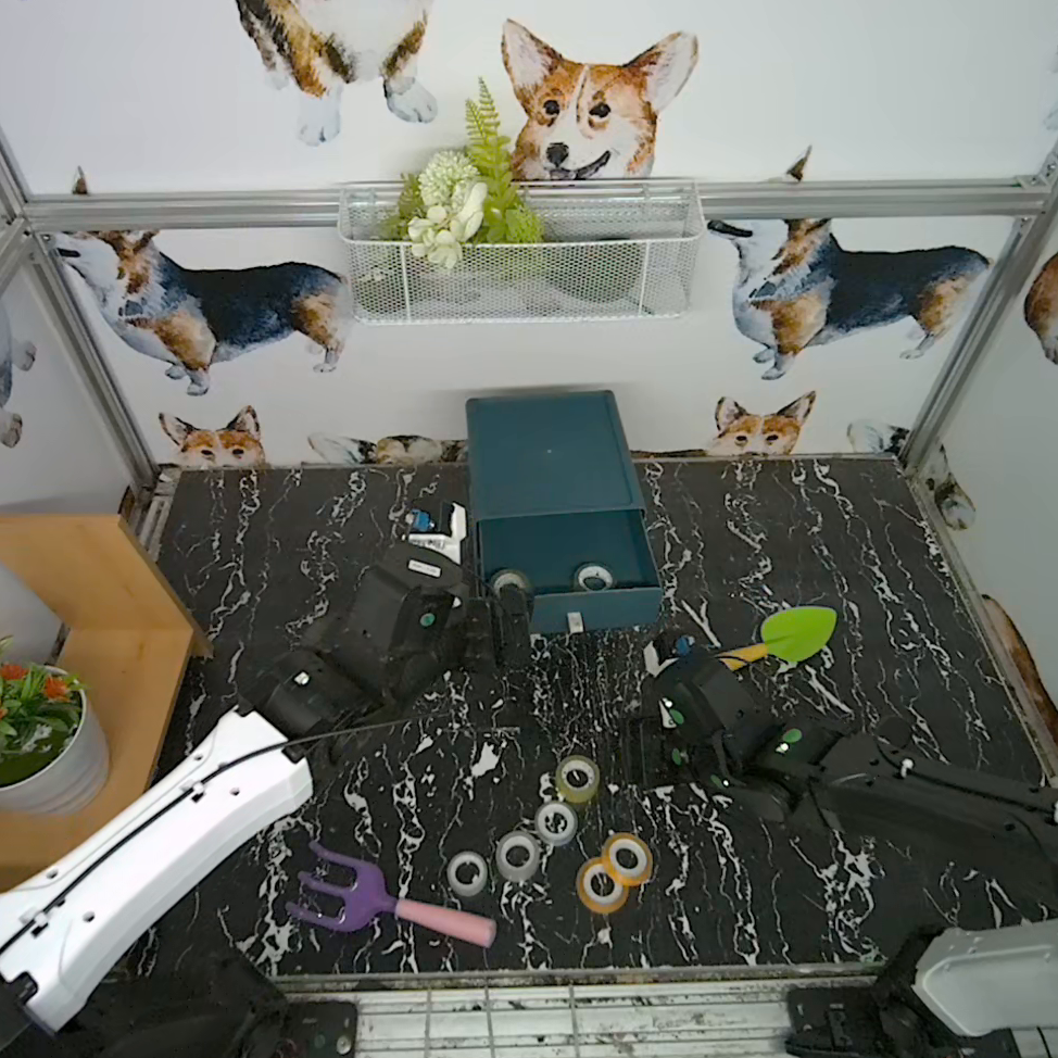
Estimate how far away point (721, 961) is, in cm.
80.5
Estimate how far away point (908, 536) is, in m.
1.16
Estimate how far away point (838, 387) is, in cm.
118.0
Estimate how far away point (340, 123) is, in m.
0.89
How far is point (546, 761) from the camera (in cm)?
94.1
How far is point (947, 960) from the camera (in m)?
0.63
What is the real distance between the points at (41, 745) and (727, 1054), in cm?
70.9
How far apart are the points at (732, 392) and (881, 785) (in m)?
0.75
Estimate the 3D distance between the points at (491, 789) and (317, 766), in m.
0.43
